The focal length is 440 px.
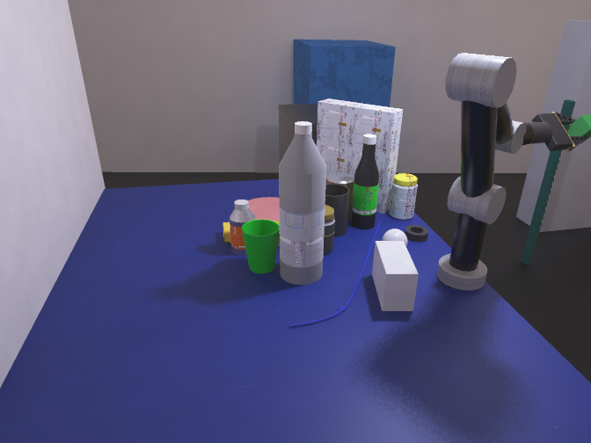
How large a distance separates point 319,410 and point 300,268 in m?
0.31

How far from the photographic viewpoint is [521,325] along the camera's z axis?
75.0cm

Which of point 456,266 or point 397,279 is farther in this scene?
point 456,266

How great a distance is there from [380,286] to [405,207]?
1.194 ft

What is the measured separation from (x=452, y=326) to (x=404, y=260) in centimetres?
14.1

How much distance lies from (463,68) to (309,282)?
0.47m

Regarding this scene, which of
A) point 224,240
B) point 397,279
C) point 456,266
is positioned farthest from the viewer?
point 224,240

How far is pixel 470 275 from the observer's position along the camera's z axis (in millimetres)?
831

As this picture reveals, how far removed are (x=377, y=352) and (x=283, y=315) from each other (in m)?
0.18

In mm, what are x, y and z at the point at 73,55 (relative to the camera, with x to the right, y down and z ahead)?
(-550, -412, 1116)

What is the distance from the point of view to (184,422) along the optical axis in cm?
58.1

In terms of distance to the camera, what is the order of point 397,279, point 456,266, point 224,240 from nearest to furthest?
point 397,279
point 456,266
point 224,240

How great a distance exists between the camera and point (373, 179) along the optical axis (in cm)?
102.6

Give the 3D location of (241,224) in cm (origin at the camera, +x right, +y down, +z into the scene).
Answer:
(-11.4, 0.7, 93.5)

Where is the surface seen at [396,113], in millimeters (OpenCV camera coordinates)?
(248, -264, 1056)

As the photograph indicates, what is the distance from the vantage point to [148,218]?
113.4 cm

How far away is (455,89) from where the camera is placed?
0.67m

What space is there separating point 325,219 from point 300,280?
0.493 feet

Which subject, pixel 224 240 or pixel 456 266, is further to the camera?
pixel 224 240

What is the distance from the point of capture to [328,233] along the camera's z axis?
3.100 ft

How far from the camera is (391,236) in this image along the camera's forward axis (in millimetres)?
945

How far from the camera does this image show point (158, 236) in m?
1.05
